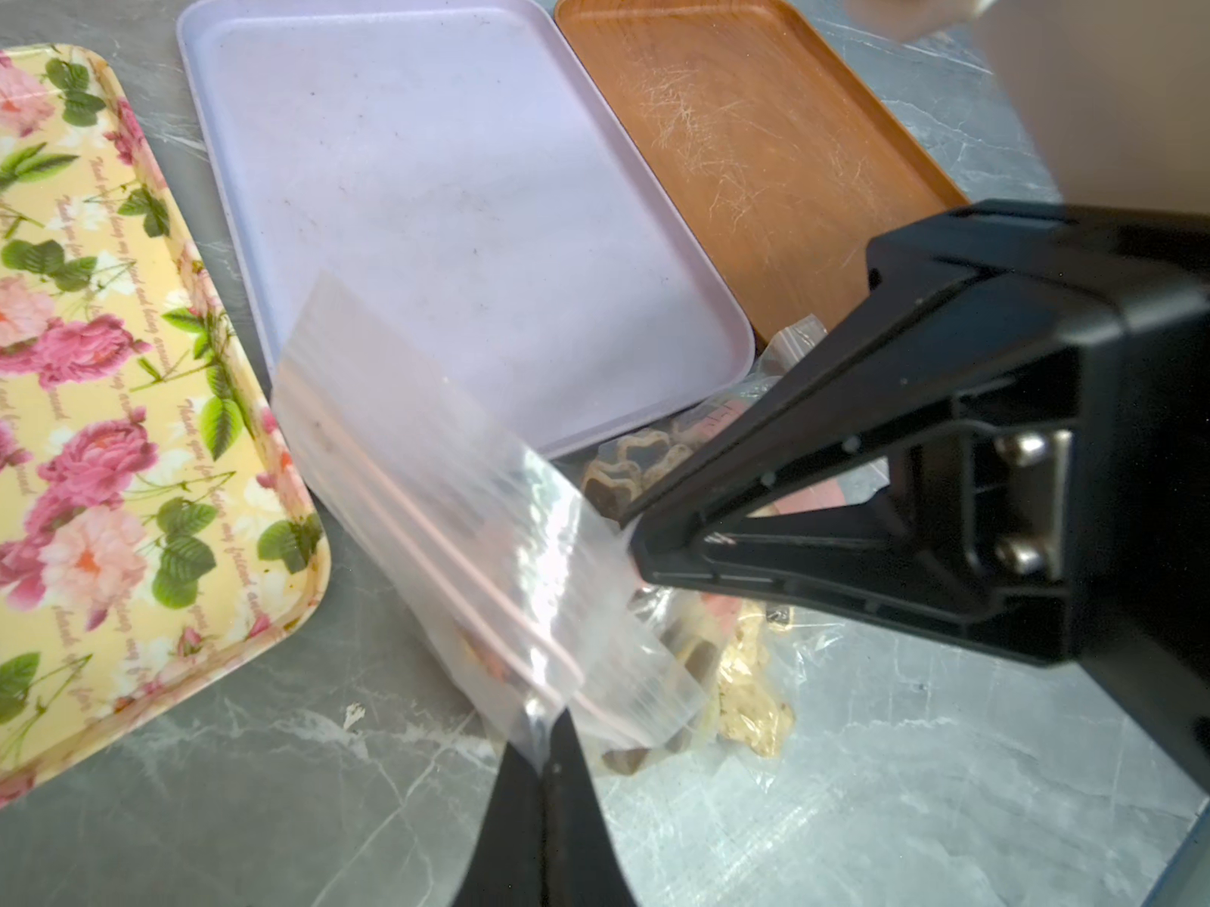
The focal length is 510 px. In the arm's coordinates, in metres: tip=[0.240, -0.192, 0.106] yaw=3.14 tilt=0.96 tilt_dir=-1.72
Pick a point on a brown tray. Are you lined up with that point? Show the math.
Brown tray: at (790, 171)
Where the gripper would land, going straight down: (490, 728)
Gap right in the image ≈ 0.186 m
Gap up in the image ≈ 0.306 m
Image right, in the arm's axes = (cos(yaw), sin(yaw)) = (cos(3.14), sin(3.14)) = (-1.000, 0.002)
Image up, in the arm's axes = (-sin(yaw), cos(yaw)) = (-0.002, -1.000)
Move = gap right × image right + gap up × image up = 0.186 × (-1.000, 0.002) + 0.306 × (-0.002, -1.000) = (-0.187, -0.306) m
New position = tip + move = (0.240, -0.192) + (-0.187, -0.306) = (0.053, -0.498) m
Length of the move = √((-0.187)² + (-0.306)²) = 0.359 m
Lined up (within 0.02 m)? 0.359 ≥ 0.02, so no
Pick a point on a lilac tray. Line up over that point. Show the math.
Lilac tray: at (432, 168)
Where the gripper would land, going straight down: (490, 728)
Gap right in the image ≈ -0.043 m
Gap up in the image ≈ 0.254 m
Image right, in the arm's axes = (cos(yaw), sin(yaw)) = (cos(3.14), sin(3.14)) = (-1.000, 0.002)
Image up, in the arm's axes = (-sin(yaw), cos(yaw)) = (-0.002, -1.000)
Move = gap right × image right + gap up × image up = -0.043 × (-1.000, 0.002) + 0.254 × (-0.002, -1.000) = (0.042, -0.254) m
New position = tip + move = (0.240, -0.192) + (0.042, -0.254) = (0.282, -0.446) m
Length of the move = √(0.042² + (-0.254)²) = 0.257 m
Lined up before the move (within 0.02 m)? 0.257 ≥ 0.02, so no
